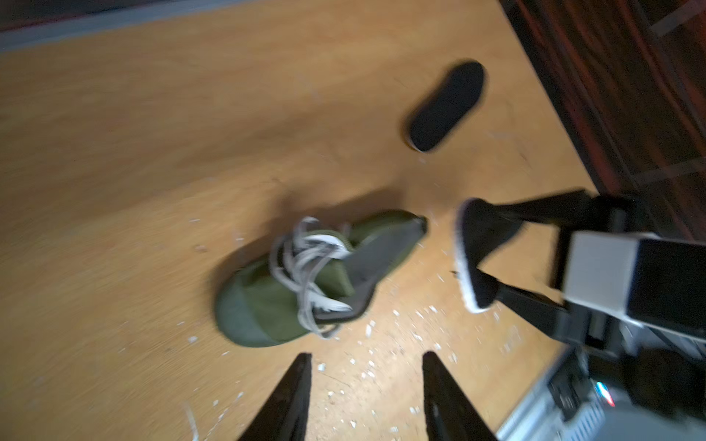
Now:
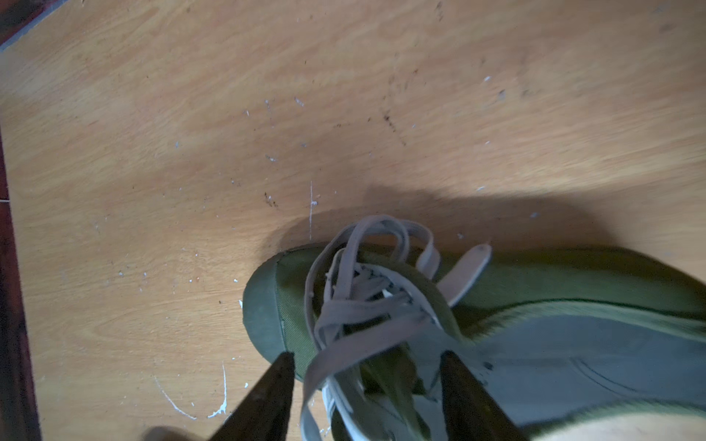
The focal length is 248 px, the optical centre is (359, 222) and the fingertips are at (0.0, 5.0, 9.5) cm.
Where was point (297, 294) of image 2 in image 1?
[263, 284]
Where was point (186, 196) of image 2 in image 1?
[96, 275]
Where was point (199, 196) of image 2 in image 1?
[117, 269]
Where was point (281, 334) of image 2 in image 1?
[254, 319]
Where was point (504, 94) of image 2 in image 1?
[328, 160]
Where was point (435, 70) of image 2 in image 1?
[294, 153]
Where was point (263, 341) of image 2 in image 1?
[240, 333]
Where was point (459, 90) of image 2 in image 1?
[308, 162]
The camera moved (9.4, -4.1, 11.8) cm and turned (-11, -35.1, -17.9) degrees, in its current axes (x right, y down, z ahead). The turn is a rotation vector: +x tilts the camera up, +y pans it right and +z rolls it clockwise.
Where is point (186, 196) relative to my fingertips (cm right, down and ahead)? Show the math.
In image 1: (96, 275)
Lens distortion: small
With the camera's turn undone = (96, 275) rotated by (11, 35.1, 17.9) degrees = (310, 179)
Disparity in x = 310 - 186 = 124 px
Pixels from centre = 310 - 359 = -49 px
Depth = (focal length · move right - pixels from centre · move ahead) / disparity = (248 · 9.4 - (-49) · 11.8) / 124 = (2331.2 - (-578.2)) / 124 = 2909.4 / 124 = 23.5 cm
Right of the camera ≈ -16.6 cm
Down from the camera ≈ -2.3 cm
From the fingertips = (right, down, depth) - fingertips = (-16.6, -2.3, 23.5) - (0.0, 5.0, 9.5) = (-16.6, -7.3, 14.0) cm
Between the fingers? no
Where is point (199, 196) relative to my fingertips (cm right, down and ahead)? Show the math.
In image 1: (117, 269)
Lens distortion: small
With the camera's turn undone = (117, 269) rotated by (11, 35.1, 17.9) degrees = (321, 178)
Disparity in x = 321 - 199 = 122 px
Pixels from centre = 321 - 359 = -38 px
Depth = (focal length · move right - pixels from centre · move ahead) / disparity = (248 · 9.4 - (-38) · 11.8) / 122 = (2331.2 - (-448.4)) / 122 = 2779.6 / 122 = 22.8 cm
Right of the camera = (x - centre x) · depth / focal length = (199 - 359) · 22.8 / 248 = -14.7 cm
Down from the camera = (y - centre y) · depth / focal length = (196 - 222) · 22.8 / 248 = -2.4 cm
From the fingertips = (right, down, depth) - fingertips = (-14.7, -2.4, 22.8) - (0.0, 5.0, 9.5) = (-14.7, -7.4, 13.3) cm
Between the fingers? no
